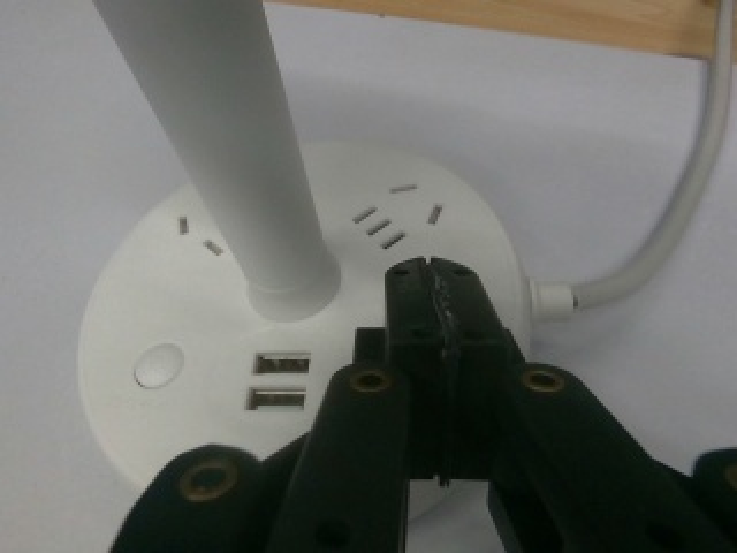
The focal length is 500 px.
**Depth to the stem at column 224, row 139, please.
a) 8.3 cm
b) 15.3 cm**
a

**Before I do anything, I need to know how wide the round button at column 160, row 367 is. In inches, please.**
0.4 in

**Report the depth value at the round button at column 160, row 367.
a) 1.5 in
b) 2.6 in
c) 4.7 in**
c

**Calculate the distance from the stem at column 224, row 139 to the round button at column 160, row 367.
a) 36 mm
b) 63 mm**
b

